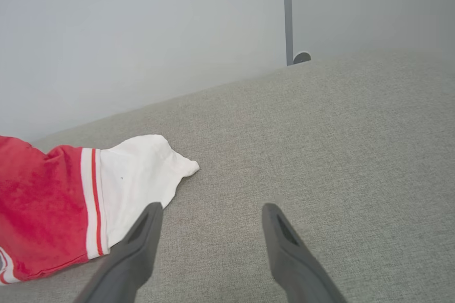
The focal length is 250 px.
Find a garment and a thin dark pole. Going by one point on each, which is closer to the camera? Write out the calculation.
Garment: pixel (26, 197), depth ≈ 23.5 cm
Thin dark pole: pixel (287, 23), depth ≈ 54.6 cm
Comparison: 23.5 < 54.6
Closer to the camera: garment
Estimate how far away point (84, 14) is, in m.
0.475
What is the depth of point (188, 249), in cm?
21.4
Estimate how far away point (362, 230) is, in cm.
19.2
